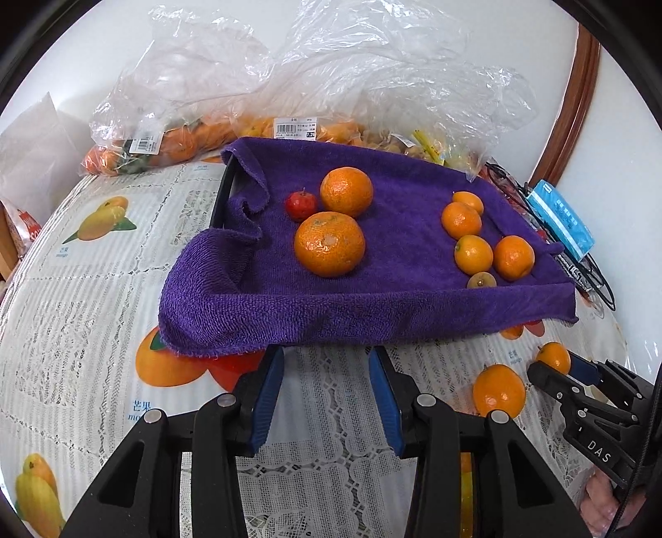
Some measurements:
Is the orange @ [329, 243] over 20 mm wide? yes
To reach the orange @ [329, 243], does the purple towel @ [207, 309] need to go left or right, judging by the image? right
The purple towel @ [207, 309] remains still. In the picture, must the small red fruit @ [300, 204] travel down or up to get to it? down
